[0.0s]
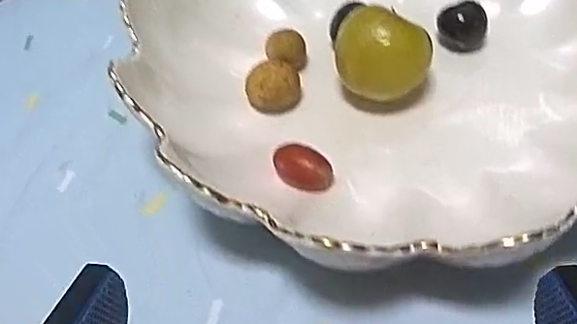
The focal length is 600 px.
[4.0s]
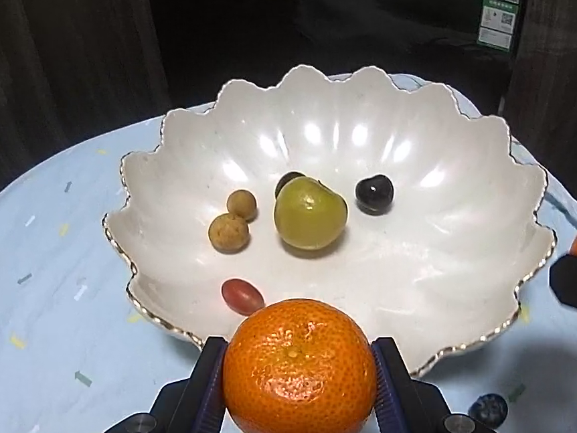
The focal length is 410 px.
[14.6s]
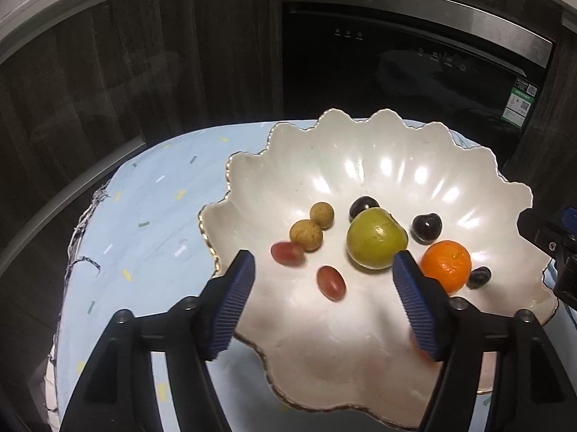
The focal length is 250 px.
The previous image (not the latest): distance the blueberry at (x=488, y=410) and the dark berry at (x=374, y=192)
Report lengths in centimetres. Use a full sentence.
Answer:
The straight-line distance between the blueberry at (x=488, y=410) and the dark berry at (x=374, y=192) is 16.8 centimeters.
